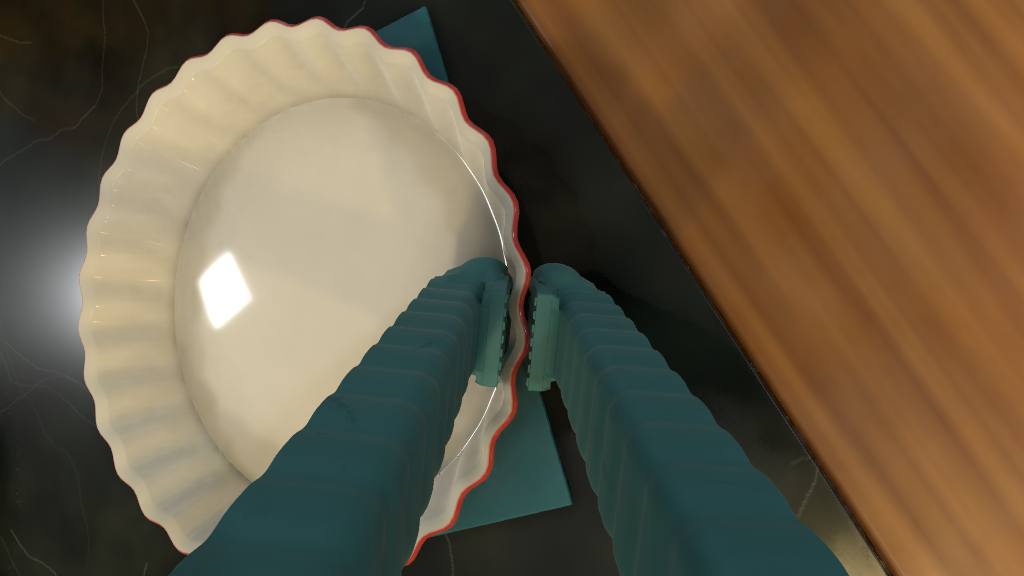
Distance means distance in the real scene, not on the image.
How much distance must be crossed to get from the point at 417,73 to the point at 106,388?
235 mm

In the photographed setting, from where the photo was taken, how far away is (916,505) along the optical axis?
27.9 cm

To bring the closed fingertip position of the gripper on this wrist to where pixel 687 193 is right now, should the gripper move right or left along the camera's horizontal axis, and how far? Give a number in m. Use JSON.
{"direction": "right", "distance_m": 0.074}

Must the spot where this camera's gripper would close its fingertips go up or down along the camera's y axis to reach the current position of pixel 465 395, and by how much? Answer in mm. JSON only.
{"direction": "down", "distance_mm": 35}

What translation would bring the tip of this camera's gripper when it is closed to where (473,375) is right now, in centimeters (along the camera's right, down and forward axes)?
(-1.9, 2.6, 2.4)

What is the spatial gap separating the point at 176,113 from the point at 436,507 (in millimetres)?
236

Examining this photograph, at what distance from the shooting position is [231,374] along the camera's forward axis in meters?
0.387

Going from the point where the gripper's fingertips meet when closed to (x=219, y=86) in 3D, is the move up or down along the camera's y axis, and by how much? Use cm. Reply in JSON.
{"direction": "up", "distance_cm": 11.3}

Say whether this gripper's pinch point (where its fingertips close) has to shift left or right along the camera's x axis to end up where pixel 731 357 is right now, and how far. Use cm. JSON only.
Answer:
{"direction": "right", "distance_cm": 9.0}

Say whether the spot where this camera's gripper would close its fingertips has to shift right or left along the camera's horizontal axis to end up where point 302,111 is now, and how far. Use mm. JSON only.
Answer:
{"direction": "left", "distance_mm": 109}

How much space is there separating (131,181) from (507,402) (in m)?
0.242

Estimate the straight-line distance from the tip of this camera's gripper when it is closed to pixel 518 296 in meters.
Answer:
0.029

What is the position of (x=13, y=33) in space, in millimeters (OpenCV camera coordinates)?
(-326, -166, 475)

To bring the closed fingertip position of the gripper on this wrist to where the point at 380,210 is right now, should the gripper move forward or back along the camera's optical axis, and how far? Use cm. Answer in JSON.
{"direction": "forward", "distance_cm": 4.7}

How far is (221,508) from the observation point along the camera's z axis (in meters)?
0.364

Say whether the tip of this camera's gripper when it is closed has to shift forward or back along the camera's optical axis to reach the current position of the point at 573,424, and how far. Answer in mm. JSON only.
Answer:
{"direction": "back", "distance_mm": 80}

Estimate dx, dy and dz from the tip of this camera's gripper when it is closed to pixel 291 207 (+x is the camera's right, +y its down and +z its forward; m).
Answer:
(-0.115, -0.055, 0.070)

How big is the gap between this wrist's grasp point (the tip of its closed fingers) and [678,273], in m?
0.074

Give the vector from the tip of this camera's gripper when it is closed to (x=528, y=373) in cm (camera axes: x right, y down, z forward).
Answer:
(0.4, 1.9, -2.7)

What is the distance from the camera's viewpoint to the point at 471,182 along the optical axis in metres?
0.329
